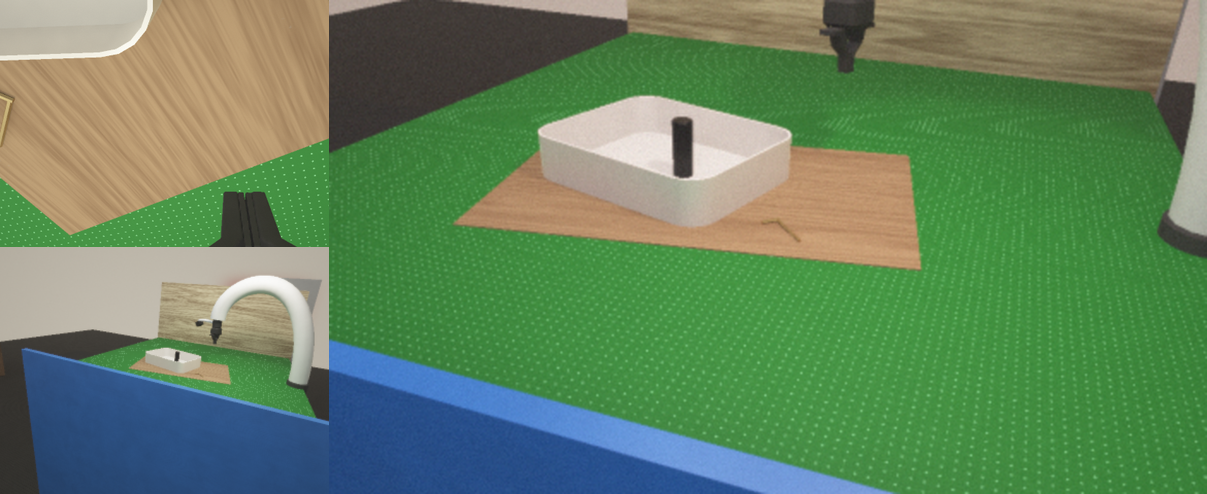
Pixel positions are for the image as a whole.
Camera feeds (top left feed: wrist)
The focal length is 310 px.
how far till the fingertips are even with the hex key
0.128 m
Test item: indicate whether the hex key is located left or right of the gripper.
left
